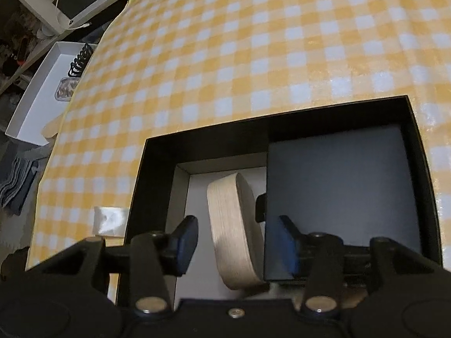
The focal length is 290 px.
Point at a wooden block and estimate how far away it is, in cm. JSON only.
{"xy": [237, 237], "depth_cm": 18.9}
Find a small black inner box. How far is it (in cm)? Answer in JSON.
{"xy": [348, 170], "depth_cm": 17.6}
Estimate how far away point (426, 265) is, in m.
0.07
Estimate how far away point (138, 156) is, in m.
0.31
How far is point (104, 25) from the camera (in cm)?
66.7
